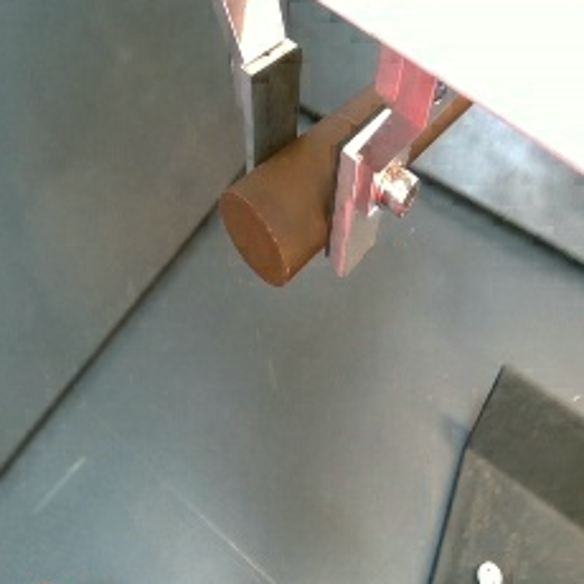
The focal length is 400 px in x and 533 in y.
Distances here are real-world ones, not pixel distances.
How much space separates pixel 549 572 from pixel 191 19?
0.335 metres

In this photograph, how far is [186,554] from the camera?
0.199 meters

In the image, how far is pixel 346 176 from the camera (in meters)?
0.116

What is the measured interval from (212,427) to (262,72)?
154mm

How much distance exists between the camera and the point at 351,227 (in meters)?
0.126

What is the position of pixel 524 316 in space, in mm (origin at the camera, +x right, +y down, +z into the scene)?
(162, 13, 280)

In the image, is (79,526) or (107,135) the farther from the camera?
(107,135)

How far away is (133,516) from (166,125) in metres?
0.186

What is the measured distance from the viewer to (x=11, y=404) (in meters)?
0.206

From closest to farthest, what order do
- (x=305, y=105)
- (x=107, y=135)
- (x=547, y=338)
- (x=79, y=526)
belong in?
1. (x=79, y=526)
2. (x=107, y=135)
3. (x=547, y=338)
4. (x=305, y=105)

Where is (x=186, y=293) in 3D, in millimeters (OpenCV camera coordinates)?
(-71, 1, 268)

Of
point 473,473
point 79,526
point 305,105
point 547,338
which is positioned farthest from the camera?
point 305,105

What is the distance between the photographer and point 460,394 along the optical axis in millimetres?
250

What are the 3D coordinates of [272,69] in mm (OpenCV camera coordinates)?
(-6, -56, 133)

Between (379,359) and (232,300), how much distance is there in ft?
0.332

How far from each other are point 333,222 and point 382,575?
0.484 ft

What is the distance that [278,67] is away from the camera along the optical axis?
133mm

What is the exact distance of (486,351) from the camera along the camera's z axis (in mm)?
265

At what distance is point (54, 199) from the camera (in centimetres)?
22.1

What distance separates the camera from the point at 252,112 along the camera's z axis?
0.135 m

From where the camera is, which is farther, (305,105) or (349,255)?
(305,105)

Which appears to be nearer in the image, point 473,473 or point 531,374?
point 473,473

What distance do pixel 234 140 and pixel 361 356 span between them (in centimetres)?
15.9
